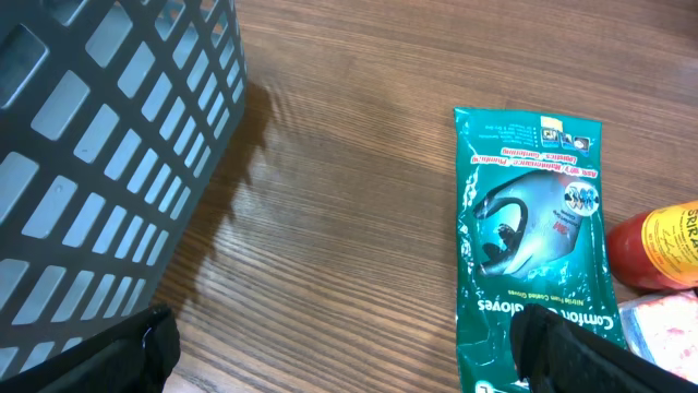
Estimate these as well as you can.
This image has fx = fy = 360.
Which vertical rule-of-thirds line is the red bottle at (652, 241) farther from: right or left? Left.
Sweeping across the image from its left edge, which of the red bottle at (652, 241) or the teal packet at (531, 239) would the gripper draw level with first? The teal packet.
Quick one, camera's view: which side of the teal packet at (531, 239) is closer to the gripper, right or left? Left.
